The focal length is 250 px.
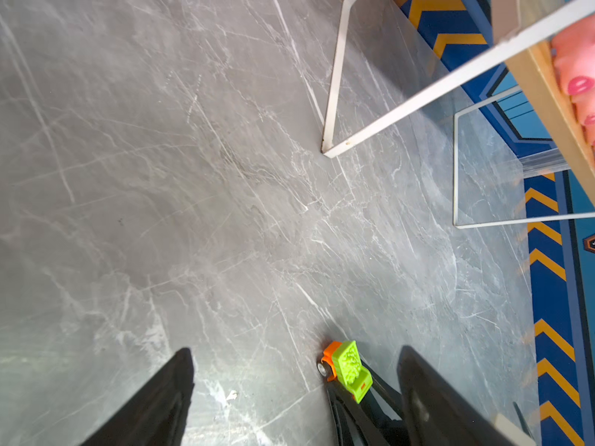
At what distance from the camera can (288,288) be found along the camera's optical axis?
0.220 m

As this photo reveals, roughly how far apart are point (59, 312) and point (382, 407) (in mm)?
277

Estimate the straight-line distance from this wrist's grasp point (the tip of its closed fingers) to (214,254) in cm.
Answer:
11.4

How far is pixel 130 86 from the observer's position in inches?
6.62

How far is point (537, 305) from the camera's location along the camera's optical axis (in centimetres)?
62.9

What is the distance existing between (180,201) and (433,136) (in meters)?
0.397

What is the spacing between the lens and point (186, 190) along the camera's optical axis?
7.14 inches

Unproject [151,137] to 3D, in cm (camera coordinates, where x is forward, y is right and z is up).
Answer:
(17.2, -10.1, 5.6)

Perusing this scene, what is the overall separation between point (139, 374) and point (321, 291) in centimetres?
14.9

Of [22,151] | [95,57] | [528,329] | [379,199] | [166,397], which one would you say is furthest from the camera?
[528,329]

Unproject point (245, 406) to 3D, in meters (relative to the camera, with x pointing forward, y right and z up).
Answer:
(0.188, -0.039, -0.128)

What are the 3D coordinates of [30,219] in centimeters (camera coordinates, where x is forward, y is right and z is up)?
(13.5, -14.4, 0.2)

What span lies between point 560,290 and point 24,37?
0.951m

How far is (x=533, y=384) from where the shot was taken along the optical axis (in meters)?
0.528

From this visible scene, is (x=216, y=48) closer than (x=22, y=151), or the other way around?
(x=22, y=151)

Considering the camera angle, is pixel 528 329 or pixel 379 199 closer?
pixel 379 199

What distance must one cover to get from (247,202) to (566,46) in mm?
246

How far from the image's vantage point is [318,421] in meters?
0.223

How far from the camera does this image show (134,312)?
0.156m

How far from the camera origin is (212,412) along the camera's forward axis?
17.5 cm

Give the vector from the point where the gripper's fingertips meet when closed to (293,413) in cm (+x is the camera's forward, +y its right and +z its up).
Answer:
(11.4, -0.4, -9.9)

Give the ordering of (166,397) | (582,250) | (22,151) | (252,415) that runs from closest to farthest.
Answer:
(166,397)
(22,151)
(252,415)
(582,250)

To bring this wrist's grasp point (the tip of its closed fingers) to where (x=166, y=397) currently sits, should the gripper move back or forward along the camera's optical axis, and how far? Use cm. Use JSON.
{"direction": "back", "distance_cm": 2.4}

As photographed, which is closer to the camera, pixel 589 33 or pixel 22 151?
pixel 22 151

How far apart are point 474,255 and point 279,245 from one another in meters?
0.399

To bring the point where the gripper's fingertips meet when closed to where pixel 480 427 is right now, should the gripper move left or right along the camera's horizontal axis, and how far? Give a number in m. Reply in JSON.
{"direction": "right", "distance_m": 0.045}

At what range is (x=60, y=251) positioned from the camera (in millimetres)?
140
